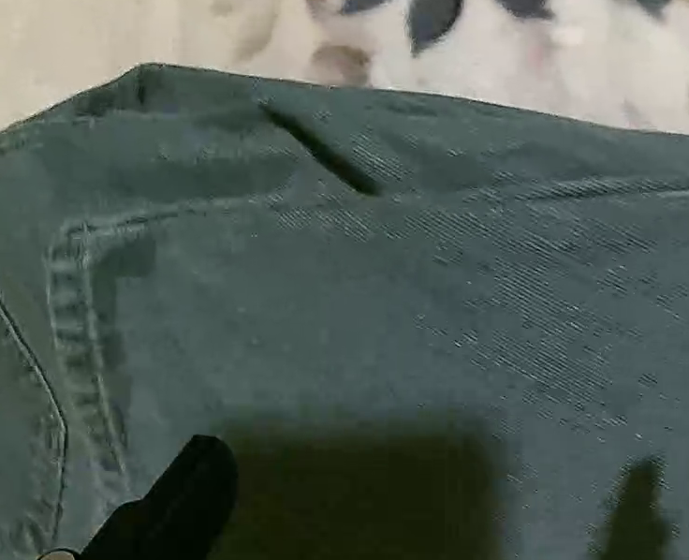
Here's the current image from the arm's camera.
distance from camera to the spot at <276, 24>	22.0 cm.
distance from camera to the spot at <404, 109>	18.9 cm.
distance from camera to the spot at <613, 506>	15.2 cm.
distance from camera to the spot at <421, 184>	18.0 cm.
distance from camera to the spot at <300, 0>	21.7 cm.
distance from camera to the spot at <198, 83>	22.6 cm.
